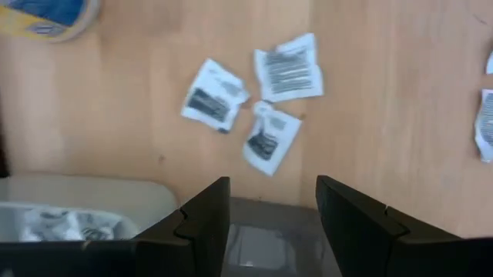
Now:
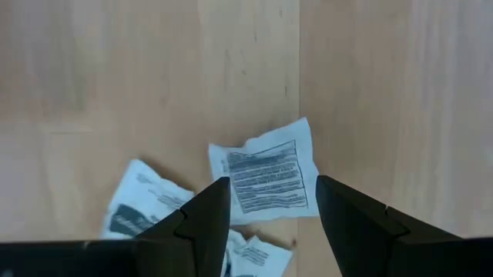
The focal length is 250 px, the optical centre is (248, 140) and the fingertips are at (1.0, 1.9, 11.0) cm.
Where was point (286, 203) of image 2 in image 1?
[300, 85]
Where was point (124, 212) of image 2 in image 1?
[199, 93]
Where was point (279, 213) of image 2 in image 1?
[295, 95]
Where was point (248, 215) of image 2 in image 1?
[275, 96]
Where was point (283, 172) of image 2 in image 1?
[298, 65]
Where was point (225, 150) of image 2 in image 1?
[263, 53]
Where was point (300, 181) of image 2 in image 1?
[309, 70]
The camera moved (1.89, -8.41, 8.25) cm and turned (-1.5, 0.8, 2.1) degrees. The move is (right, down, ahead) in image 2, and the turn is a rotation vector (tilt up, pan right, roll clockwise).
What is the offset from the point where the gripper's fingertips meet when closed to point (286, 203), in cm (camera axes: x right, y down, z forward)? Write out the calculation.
Same point in image 1: (300, 85)
Lens distortion: small
Corrected for the turn = (300, 85) rotated by (1.5, -0.8, -2.1) degrees = (295, 76)
Parallax in y = 76 - 203 = -127 px
Pixels from centre = 76 - 140 = -64 px
Depth = (focal length * move down - pixels from centre * move ahead) / parallax = (250 * (-8.41) - (-64) * 8.25) / (-127) = (-2102.5 - (-528)) / (-127) = -1574.5 / (-127) = 12.4 cm
Right of the camera = (x - centre x) * depth / focal length = (286 - 248) * 12.4 / 250 = 1.9 cm
Down from the camera = (y - centre y) * depth / focal length = (203 - 140) * 12.4 / 250 = 3.1 cm
From the fingertips = (right, down, depth) - fingertips = (1.9, 3.1, 12.4) - (1.0, 1.9, 11.0) = (0.9, 1.2, 1.4) cm
Would closing now pinch that exact spot? maybe
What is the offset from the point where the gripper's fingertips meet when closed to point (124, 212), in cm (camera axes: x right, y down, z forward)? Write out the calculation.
Same point in image 1: (199, 93)
Lens distortion: small
Corrected for the turn = (199, 93) rotated by (1.5, -0.8, -2.1) degrees = (193, 88)
Parallax in y = 88 - 212 = -124 px
Pixels from centre = 88 - 140 = -52 px
Depth = (focal length * move down - pixels from centre * move ahead) / parallax = (250 * (-8.41) - (-52) * 8.25) / (-124) = (-2102.5 - (-429)) / (-124) = -1673.5 / (-124) = 13.5 cm
Right of the camera = (x - centre x) * depth / focal length = (124 - 248) * 13.5 / 250 = -6.7 cm
Down from the camera = (y - centre y) * depth / focal length = (212 - 140) * 13.5 / 250 = 3.9 cm
From the fingertips = (right, down, depth) - fingertips = (-6.7, 3.9, 13.5) - (1.0, 1.9, 11.0) = (-7.7, 2.0, 2.5) cm
Would closing now pinch that exact spot? no
